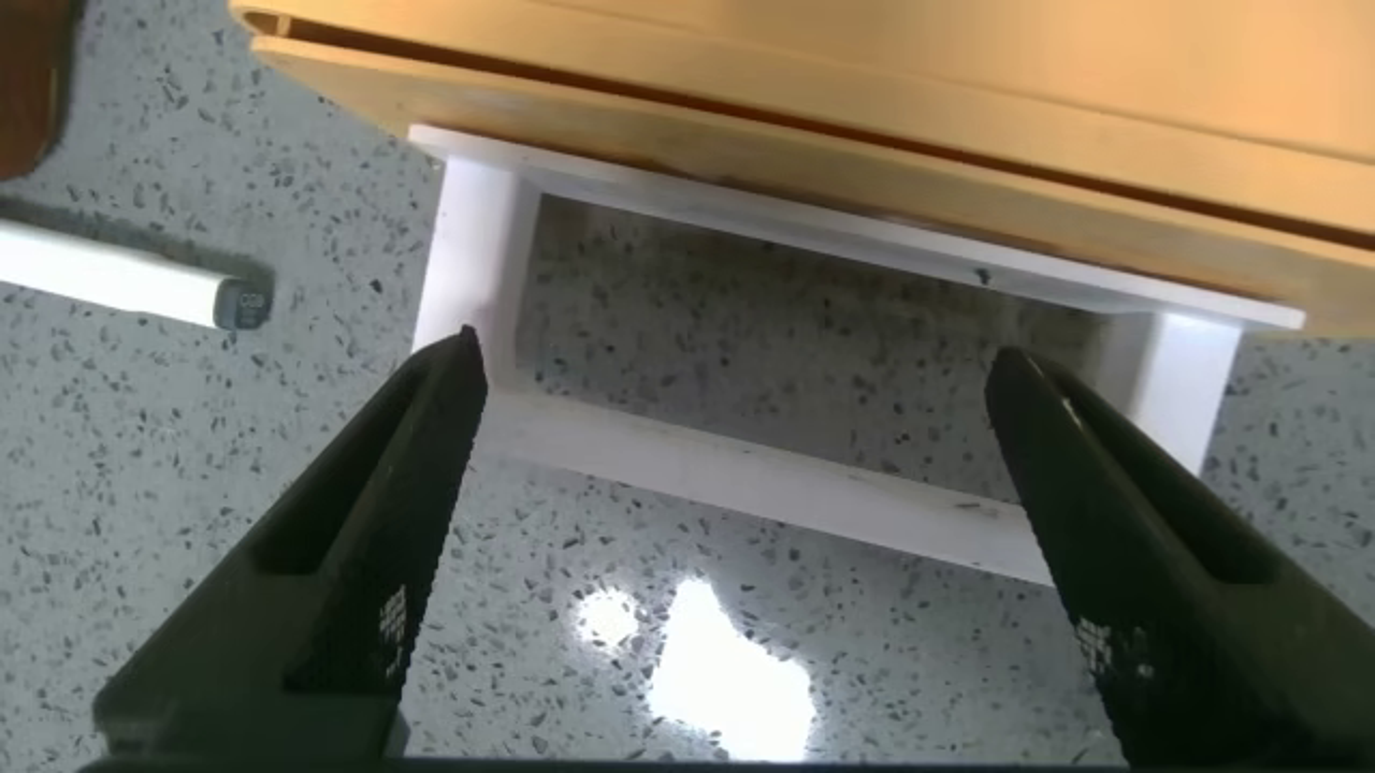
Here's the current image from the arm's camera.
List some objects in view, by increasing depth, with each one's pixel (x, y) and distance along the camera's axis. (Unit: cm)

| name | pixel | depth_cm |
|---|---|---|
| white plastic frame | [1167, 353] | 12.1 |
| white marker | [37, 258] | 17.0 |

